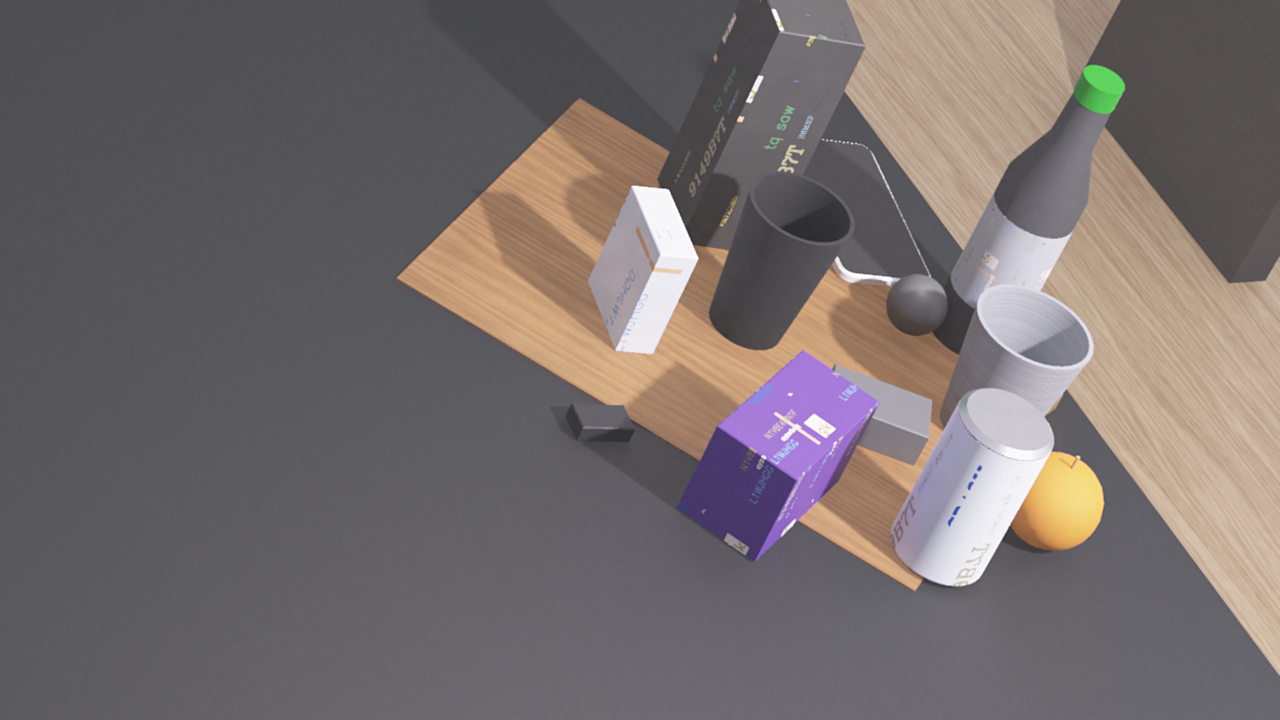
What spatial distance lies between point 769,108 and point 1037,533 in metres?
0.34

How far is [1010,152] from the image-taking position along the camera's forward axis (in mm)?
4373

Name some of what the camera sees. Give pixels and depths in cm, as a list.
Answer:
- phone (874, 213): 300.2 cm

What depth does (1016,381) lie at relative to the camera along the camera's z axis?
2.79 meters

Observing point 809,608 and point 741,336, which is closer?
point 809,608

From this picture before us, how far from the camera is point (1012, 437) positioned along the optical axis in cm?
265.5

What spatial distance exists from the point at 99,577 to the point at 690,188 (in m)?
0.62

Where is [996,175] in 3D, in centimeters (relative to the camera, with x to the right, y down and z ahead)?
(36.8, -19.1, 433.0)

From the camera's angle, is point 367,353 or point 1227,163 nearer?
point 367,353

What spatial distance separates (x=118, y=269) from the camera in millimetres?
2660

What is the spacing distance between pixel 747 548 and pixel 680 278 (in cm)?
19.8

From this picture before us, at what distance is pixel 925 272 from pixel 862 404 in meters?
0.28

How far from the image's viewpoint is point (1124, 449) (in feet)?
13.26

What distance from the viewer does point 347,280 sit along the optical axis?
273.7 centimetres

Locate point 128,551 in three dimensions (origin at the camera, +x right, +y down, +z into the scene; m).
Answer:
(-0.301, 0.113, 2.465)

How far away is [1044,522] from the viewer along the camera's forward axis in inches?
108.32

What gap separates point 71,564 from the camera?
96.04 inches

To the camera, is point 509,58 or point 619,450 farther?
point 509,58
